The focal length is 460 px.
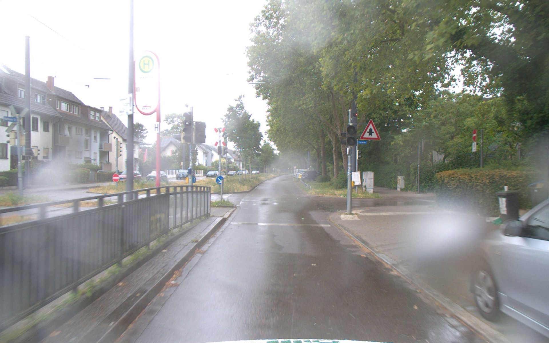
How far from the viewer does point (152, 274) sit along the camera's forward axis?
6.08 m

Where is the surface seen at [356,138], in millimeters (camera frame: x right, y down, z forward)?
(2855, -1070, 16982)

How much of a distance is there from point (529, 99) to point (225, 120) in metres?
20.8

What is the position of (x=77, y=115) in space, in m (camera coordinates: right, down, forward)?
(-25.41, -6.40, 58.14)

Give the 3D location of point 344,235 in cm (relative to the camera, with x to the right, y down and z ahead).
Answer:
(162, 157, 1131)

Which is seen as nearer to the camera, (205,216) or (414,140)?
(205,216)

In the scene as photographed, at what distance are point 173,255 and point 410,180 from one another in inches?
1090

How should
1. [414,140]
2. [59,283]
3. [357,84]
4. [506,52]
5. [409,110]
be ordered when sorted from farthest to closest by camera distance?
[409,110]
[414,140]
[357,84]
[506,52]
[59,283]

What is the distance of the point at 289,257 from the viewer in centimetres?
820

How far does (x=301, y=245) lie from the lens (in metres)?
9.67

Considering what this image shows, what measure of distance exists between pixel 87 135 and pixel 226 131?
31.1 m

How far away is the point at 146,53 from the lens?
8.87 meters

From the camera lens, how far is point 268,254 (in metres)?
8.52

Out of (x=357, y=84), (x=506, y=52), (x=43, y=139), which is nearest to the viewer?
(x=506, y=52)

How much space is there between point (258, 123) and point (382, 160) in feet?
44.4

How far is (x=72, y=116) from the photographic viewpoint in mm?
55505

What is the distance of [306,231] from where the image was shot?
11.7 m

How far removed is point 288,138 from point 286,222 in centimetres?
5179

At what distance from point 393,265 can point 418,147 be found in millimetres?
25037

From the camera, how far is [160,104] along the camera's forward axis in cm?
884

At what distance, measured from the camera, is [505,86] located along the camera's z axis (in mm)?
13998
